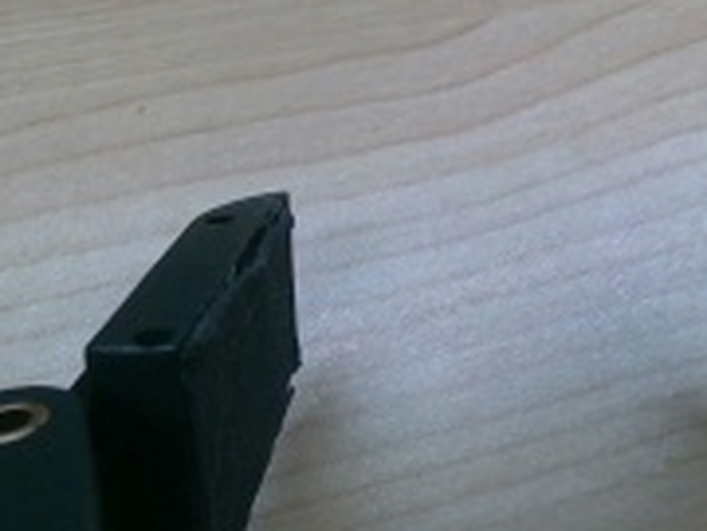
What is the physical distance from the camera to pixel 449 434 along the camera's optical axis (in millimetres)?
116

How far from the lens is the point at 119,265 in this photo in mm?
132

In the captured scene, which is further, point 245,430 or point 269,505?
point 269,505

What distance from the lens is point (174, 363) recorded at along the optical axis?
71 millimetres

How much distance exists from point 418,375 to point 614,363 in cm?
2.8

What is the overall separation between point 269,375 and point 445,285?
4.1cm

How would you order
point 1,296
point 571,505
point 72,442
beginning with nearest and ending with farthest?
point 72,442 < point 571,505 < point 1,296

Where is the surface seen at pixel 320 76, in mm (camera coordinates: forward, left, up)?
(144, 5, 32)

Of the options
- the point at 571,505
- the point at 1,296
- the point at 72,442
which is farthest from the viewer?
the point at 1,296

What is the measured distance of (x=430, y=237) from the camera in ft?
0.423

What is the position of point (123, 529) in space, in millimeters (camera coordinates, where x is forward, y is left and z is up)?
(78, 19, -23)

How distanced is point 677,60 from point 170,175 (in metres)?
0.087

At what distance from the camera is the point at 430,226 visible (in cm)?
13.0

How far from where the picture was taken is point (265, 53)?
0.148m

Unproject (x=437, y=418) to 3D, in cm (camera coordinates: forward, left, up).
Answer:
(11.7, -1.2, -2.1)

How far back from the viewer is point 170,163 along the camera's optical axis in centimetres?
13.9

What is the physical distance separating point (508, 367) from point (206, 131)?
0.204 ft

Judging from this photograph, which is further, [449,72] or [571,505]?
[449,72]

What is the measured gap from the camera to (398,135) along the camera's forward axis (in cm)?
13.8

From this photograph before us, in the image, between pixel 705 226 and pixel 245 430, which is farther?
pixel 705 226

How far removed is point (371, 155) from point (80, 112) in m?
0.049

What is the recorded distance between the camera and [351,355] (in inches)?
4.82

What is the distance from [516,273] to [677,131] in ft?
0.124
